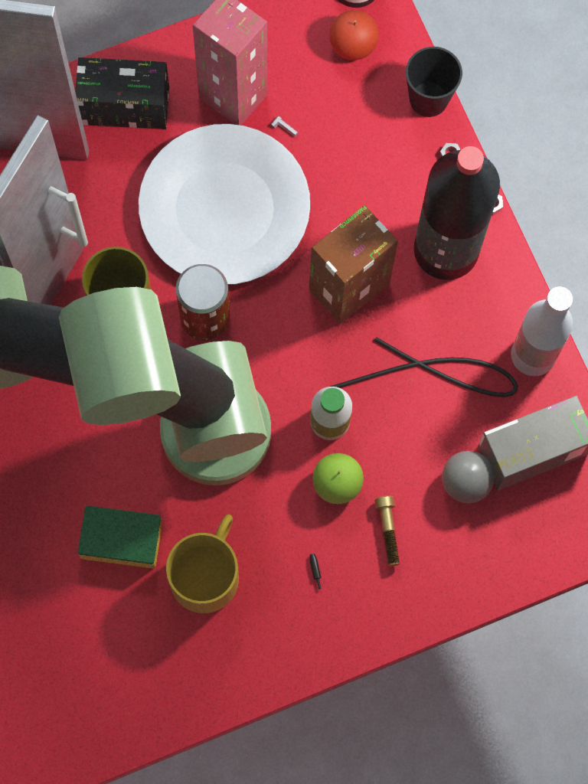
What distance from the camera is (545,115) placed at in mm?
3232

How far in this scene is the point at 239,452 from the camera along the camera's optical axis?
7.518ft

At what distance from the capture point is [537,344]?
2310 millimetres

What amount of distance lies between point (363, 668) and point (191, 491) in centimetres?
31.6

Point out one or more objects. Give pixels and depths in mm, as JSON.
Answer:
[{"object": "box", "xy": [122, 93], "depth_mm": 2451}]

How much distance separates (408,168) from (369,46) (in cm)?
17.4

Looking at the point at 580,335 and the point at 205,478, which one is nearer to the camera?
the point at 205,478

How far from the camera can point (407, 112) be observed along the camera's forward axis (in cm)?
253.4

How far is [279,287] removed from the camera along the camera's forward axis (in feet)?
8.085

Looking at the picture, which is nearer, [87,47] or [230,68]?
[230,68]

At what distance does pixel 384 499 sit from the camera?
2.363 m

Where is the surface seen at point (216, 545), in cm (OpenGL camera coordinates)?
(-9.8, -19.4, -234.2)

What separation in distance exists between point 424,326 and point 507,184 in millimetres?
816

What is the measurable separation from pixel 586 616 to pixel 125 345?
1298mm

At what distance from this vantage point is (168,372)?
6.467 ft

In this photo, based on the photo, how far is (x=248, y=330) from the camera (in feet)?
8.031

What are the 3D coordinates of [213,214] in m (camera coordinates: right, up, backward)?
(-0.108, 0.238, -2.487)

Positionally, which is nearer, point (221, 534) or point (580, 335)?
point (221, 534)
